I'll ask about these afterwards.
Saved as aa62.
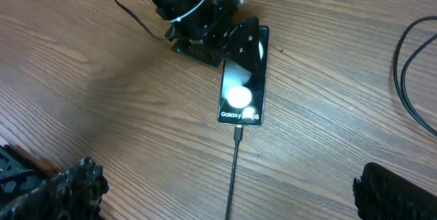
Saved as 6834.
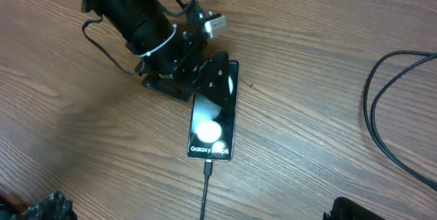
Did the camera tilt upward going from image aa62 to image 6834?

yes

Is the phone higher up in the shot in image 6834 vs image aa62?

no

